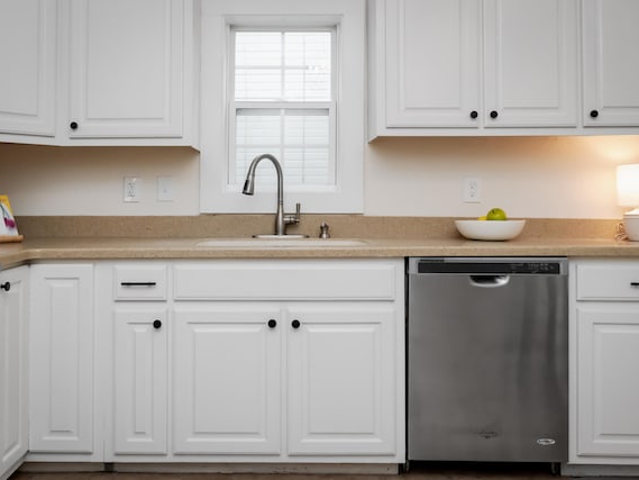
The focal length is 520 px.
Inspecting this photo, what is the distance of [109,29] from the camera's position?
224 centimetres

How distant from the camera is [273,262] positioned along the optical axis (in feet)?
6.40

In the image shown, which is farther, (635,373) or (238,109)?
(238,109)

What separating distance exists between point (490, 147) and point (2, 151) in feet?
7.87

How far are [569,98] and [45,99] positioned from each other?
88.2 inches

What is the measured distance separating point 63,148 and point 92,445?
1425 mm

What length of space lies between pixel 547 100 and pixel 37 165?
240 cm

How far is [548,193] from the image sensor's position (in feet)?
8.49

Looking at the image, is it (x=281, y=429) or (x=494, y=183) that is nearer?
(x=281, y=429)

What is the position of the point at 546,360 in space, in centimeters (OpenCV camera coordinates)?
(85, 45, 196)

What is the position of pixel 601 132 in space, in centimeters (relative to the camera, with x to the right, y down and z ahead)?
(121, -46, 225)

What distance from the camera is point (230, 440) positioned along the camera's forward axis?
77.4 inches

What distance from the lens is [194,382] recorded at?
1943 mm

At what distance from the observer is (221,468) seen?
2.05 metres

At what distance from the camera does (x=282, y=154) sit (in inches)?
104

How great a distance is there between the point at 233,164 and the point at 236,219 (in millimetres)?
286

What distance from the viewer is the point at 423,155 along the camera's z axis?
259 centimetres

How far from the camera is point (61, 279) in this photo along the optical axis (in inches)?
76.0

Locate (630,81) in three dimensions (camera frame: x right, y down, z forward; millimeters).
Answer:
(1320, -672, 2221)

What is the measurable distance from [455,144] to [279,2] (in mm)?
1103

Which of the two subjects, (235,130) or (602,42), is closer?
(602,42)
